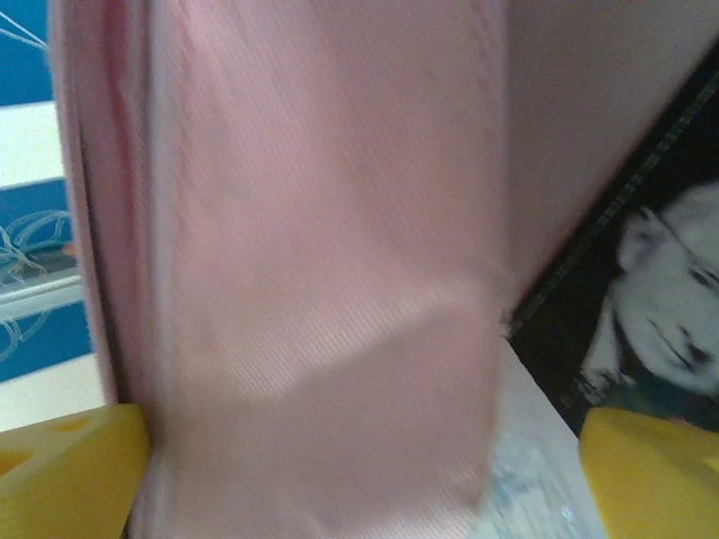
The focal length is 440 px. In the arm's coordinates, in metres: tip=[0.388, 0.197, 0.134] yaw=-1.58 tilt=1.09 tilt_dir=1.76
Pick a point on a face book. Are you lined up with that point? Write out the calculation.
Face book: at (663, 304)
Spot straight below the gripper: (669, 286)
Error right in the image ~ 0.001 m
Error up in the image ~ -0.007 m
Image right, in the arm's axes = (cos(yaw), sin(yaw)) = (cos(-1.58), sin(-1.58)) = (-0.009, -1.000)
Image up, in the arm's axes = (-sin(yaw), cos(yaw)) = (1.000, -0.009)
Move = error right * image right + error up * image up = 0.001 * (-0.009, -1.000) + (-0.007) * (1.000, -0.009) = (-0.007, -0.001) m
Target = tip + move = (0.388, 0.197) + (-0.007, -0.001) = (0.381, 0.196) m
Length of the move = sqrt((-0.007)**2 + (-0.001)**2) = 0.007 m
Lined up (within 0.02 m)? 0.007 < 0.02, so yes
